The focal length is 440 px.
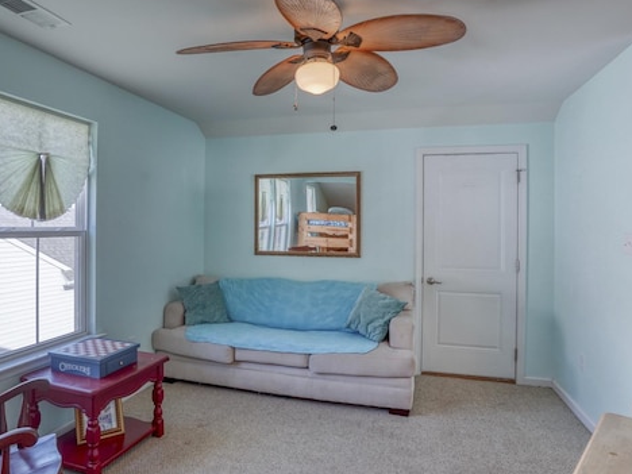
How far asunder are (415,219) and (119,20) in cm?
302

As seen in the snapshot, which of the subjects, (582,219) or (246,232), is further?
(246,232)

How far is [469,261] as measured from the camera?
165 inches

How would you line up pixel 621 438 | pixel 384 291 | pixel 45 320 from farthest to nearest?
pixel 384 291 > pixel 45 320 > pixel 621 438

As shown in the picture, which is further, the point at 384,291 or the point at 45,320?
the point at 384,291

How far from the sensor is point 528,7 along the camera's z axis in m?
2.13

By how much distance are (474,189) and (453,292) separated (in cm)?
96

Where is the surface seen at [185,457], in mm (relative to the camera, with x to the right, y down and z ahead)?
(-776, 1297, 2560)

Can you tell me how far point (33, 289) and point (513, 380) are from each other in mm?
3925

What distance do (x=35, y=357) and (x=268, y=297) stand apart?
2042mm

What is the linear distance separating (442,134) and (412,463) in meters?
2.79

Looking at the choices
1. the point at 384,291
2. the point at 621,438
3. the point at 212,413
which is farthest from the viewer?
the point at 384,291

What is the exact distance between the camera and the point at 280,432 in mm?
2942

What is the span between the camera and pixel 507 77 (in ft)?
10.4

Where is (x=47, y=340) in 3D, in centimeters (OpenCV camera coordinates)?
(-172, 67, 267)

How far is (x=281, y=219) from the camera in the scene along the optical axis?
4.46 m

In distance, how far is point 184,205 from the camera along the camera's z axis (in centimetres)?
421

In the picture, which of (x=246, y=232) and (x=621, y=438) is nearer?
(x=621, y=438)

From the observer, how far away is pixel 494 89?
344 cm

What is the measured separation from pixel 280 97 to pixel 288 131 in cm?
87

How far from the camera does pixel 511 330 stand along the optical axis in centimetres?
413

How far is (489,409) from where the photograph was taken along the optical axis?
3.48 meters

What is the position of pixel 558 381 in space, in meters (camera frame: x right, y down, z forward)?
(1.98, 1.19, 3.90)
